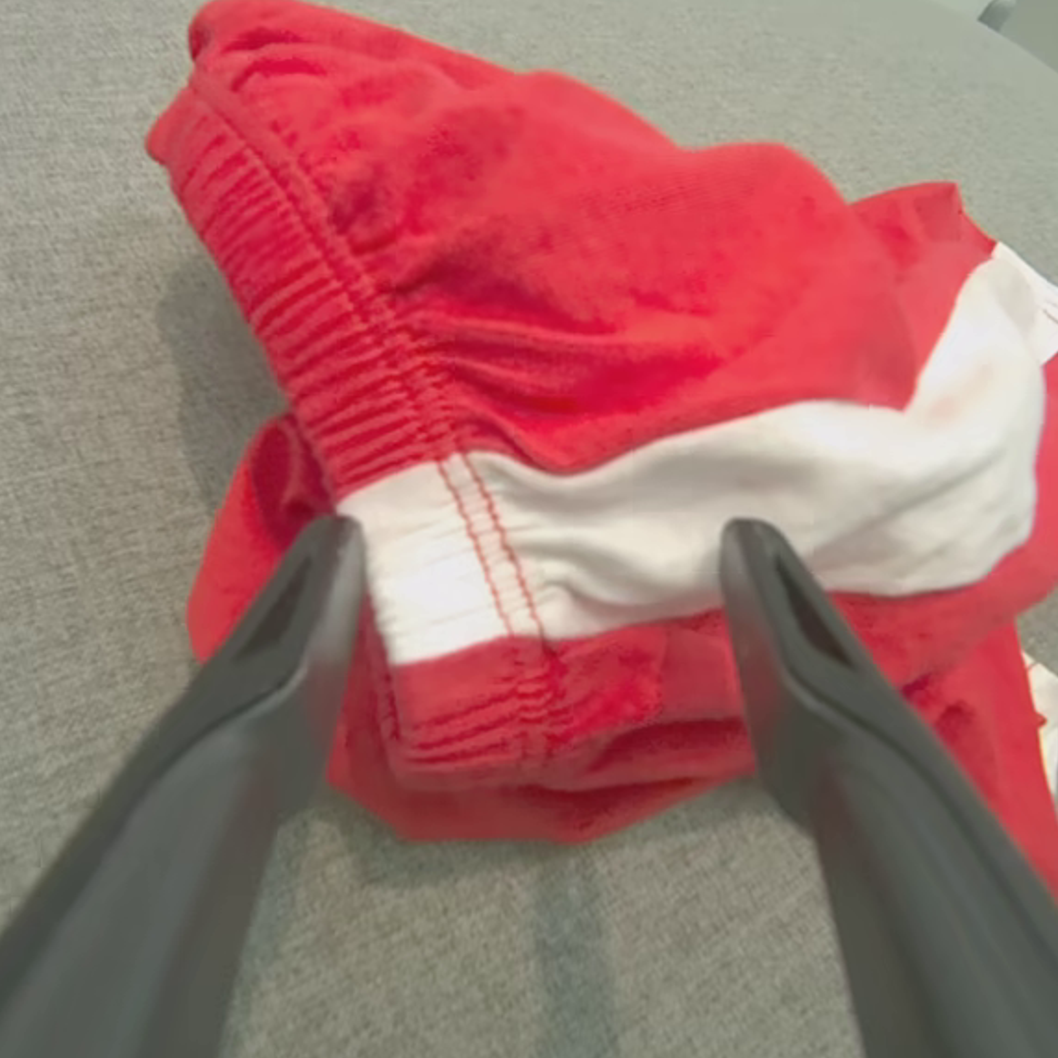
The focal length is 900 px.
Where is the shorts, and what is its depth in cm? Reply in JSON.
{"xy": [531, 600], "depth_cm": 10.7}
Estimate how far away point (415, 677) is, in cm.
10.4
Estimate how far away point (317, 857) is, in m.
0.137
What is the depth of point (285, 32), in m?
0.145
